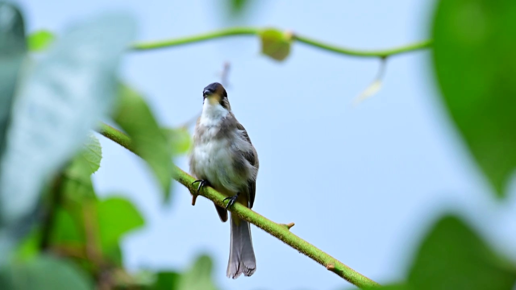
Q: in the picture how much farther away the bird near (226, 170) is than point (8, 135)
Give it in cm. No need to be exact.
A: Roughly 42 cm farther from the camera.
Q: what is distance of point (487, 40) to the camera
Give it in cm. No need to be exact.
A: 28 cm or so.
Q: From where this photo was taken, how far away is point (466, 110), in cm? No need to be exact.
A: Its depth is about 28 cm.
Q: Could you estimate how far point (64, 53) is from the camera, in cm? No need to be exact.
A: 30 cm, roughly.
